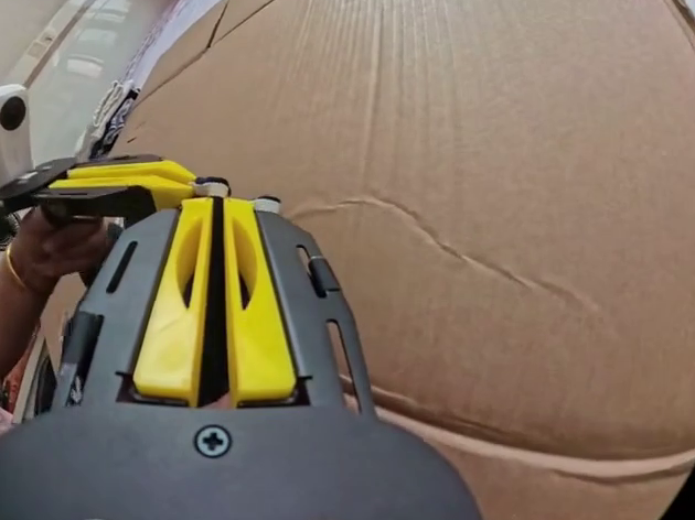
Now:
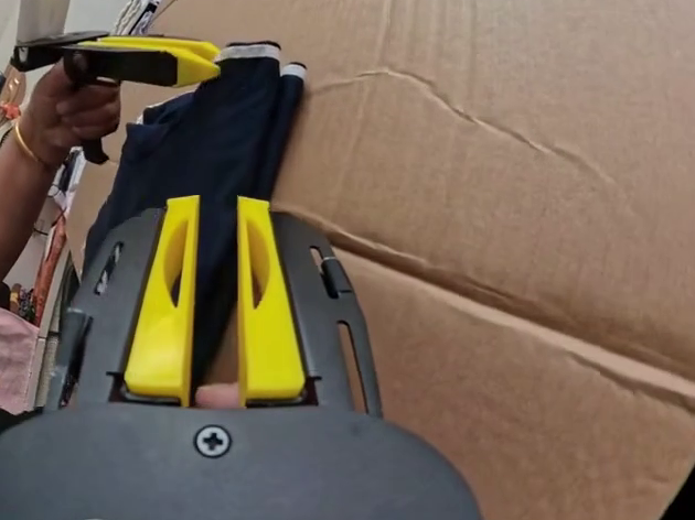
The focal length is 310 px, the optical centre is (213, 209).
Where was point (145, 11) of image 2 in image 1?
[126, 98]
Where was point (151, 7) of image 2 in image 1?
[132, 94]
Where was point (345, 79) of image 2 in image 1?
[328, 206]
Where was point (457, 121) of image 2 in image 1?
[443, 258]
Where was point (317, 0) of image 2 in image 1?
[296, 112]
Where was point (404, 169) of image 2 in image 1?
[391, 308]
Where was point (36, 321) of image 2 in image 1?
[10, 407]
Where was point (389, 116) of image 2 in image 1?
[375, 250]
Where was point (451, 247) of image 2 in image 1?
[439, 387]
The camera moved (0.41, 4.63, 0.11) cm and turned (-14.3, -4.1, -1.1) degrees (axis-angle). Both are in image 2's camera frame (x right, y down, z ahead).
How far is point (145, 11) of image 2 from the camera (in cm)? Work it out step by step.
Match in image 1: (126, 98)
Lens distortion: too large to triangulate
Estimated depth ≈ 125.5 cm
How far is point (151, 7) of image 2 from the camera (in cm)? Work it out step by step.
Match in image 1: (132, 94)
Lens distortion: too large to triangulate
Estimated depth ≈ 127.6 cm
